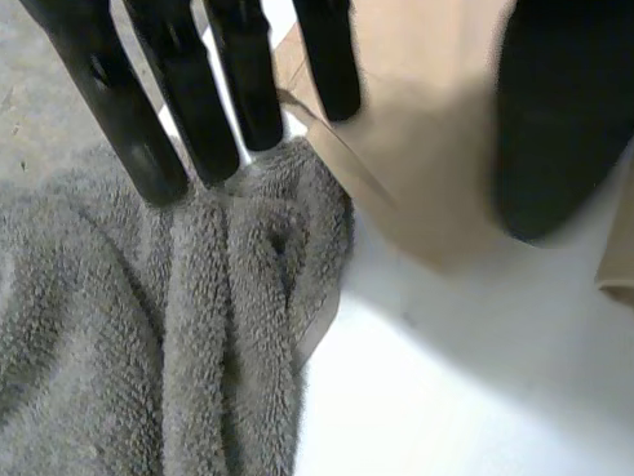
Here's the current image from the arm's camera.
Depth estimate for the grey terry towel near (98, 357), please. [centimetres] Looks like 19.3 centimeters.
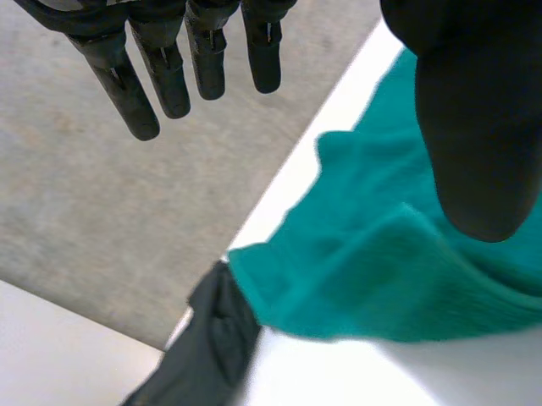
Depth estimate for the spot at pixel (152, 386), please. [centimetres] Looks like 40.8 centimeters.
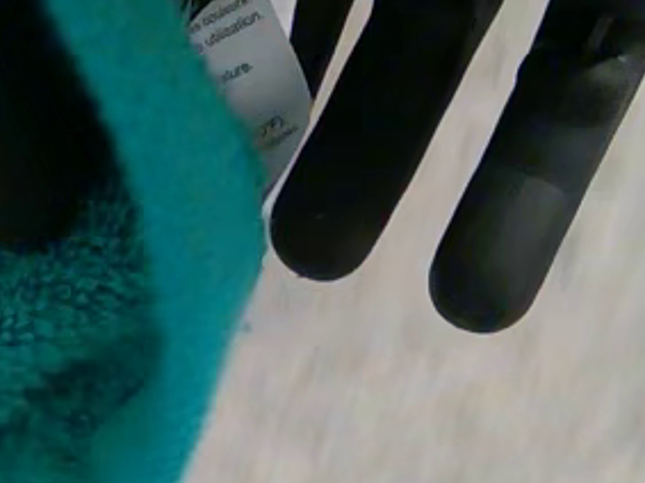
Depth estimate for the spot at pixel (591, 361), please. [centimetres] Looks like 58.0 centimeters.
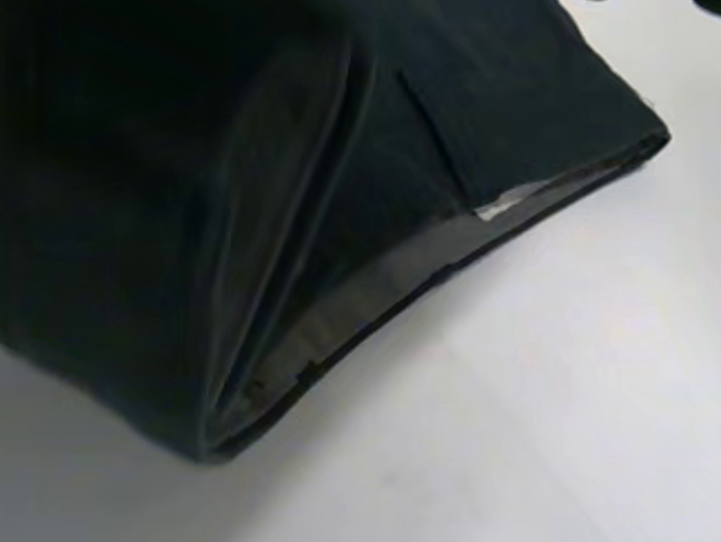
Depth estimate for the spot at pixel (369, 507), please. [centimetres] Looks like 22.8 centimeters.
